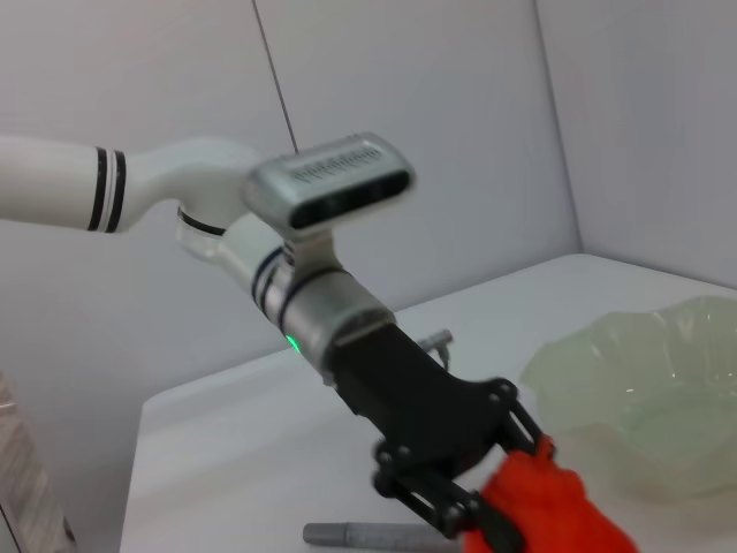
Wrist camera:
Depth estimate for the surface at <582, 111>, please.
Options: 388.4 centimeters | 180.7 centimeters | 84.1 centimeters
84.1 centimeters
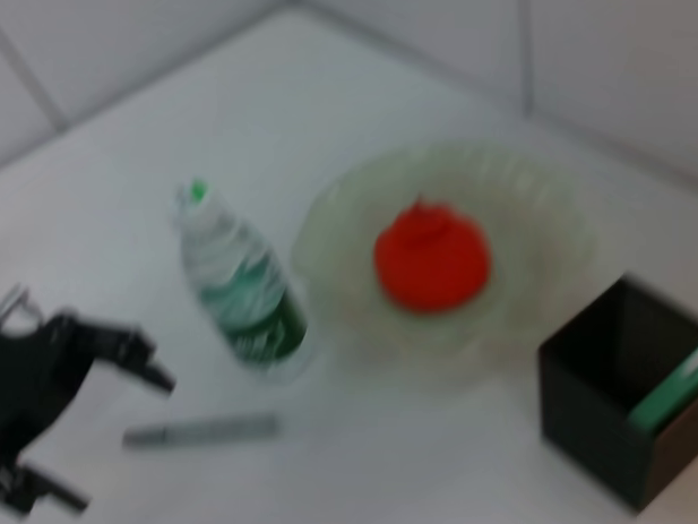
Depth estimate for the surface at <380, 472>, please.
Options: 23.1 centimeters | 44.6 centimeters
44.6 centimeters
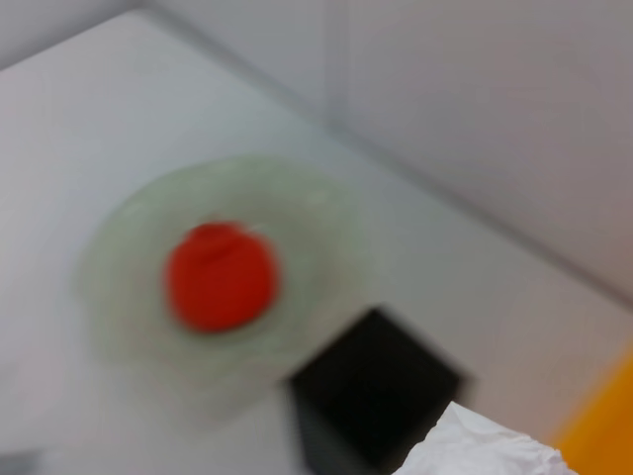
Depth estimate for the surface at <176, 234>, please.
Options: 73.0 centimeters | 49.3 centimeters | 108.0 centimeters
49.3 centimeters
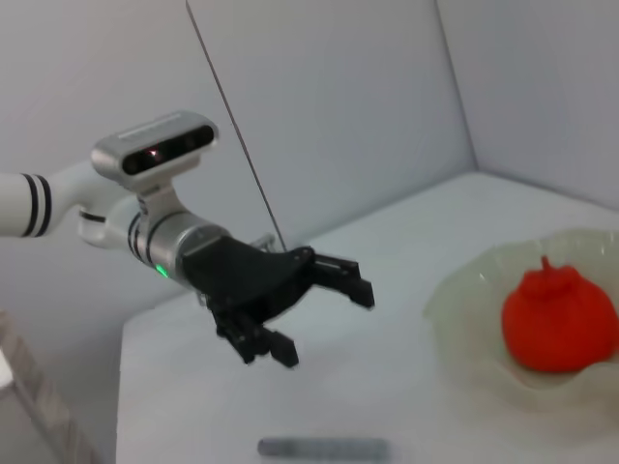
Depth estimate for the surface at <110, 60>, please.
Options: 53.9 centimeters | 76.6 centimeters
76.6 centimeters
